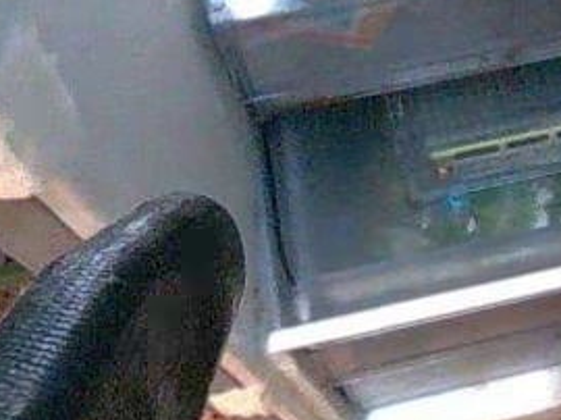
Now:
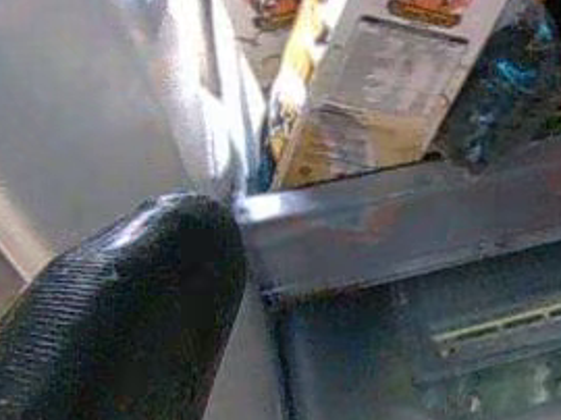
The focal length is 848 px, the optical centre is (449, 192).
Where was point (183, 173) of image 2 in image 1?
out of view
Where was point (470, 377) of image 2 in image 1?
[468, 197]
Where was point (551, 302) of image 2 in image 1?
[559, 121]
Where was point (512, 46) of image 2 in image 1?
out of view
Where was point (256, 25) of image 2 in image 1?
out of view
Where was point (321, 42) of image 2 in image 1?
out of view
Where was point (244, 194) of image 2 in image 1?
out of view
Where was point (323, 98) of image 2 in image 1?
out of view
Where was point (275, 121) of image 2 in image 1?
out of view
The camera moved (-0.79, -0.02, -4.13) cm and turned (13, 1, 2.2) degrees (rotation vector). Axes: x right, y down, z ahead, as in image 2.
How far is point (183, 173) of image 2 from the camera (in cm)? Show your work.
In image 1: out of view, so can't triangulate
Depth ≈ 35.8 cm
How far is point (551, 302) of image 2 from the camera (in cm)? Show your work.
In image 1: (559, 121)
Lens distortion: small
Without the rotation = (559, 121) rotated by (-13, -1, -2.2) degrees = (545, 310)
Disparity in y = 310 − 302 = 8 px, too small to triangulate
Depth ≈ 50.8 cm
